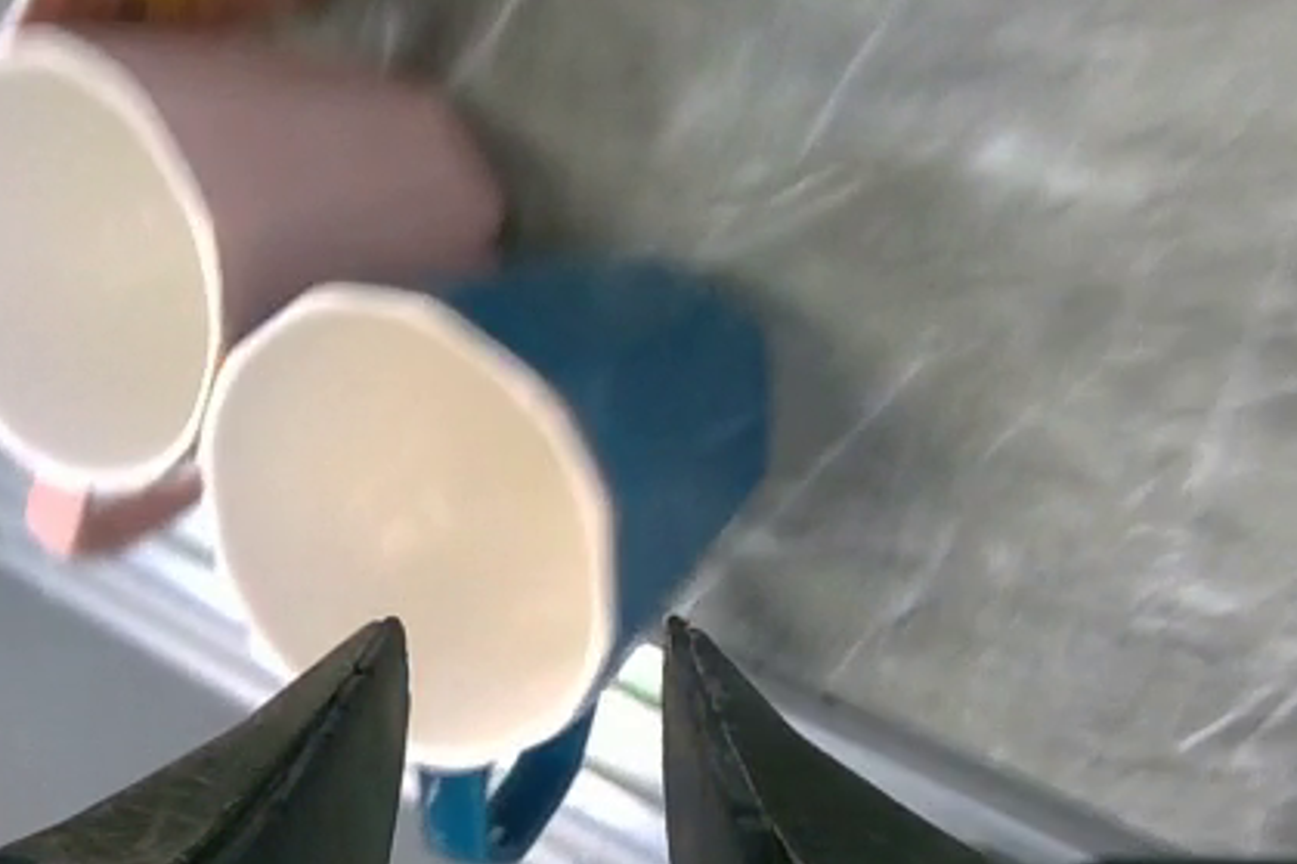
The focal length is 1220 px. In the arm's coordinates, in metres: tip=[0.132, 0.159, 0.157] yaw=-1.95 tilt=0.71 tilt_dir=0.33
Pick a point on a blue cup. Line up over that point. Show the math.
Blue cup: pixel (642, 428)
Going straight down, the gripper lands at: (881, 376)
Error right in the picture ≈ -0.014 m
Error up in the picture ≈ 0.010 m (measured parallel to the ground, though from here the point appears below the landing spot)
Picture right, in the arm's axes = (cos(yaw), sin(yaw)) = (cos(-1.95), sin(-1.95)) = (-0.370, -0.929)
Picture up, in the arm's axes = (-sin(yaw), cos(yaw)) = (0.929, -0.370)
Move = error right * picture right + error up * picture up = -0.014 * (-0.370, -0.929) + 0.010 * (0.929, -0.370) = (0.014, 0.009) m
New position = tip + move = (0.132, 0.159) + (0.014, 0.009) = (0.146, 0.168) m
Length of the move = sqrt(0.014^2 + 0.009^2) = 0.017 m
Lined up already (within 0.02 m)? 0.017 < 0.02, so yes
